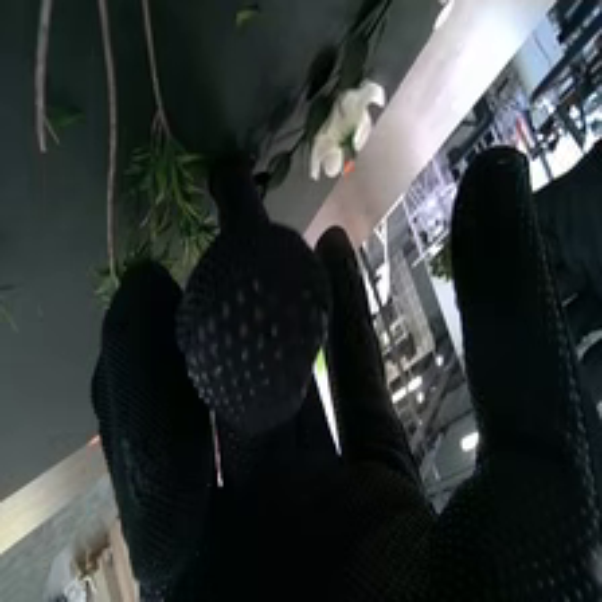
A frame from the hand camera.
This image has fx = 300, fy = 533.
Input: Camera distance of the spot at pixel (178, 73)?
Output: ~9.8 cm
